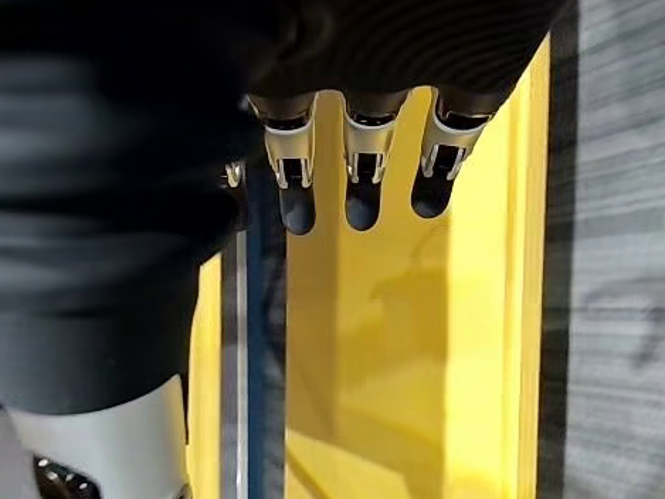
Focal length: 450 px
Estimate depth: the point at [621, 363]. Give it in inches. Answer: About 20.3 in.
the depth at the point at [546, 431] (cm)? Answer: Depth: 57.3 cm.
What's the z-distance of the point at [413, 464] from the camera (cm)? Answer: Somewhere near 51.5 cm.
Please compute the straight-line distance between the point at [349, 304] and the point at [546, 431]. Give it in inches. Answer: 12.5 in or so.
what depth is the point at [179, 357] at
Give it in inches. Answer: Roughly 2.7 in from the viewpoint.
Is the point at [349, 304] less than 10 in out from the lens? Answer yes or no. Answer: no
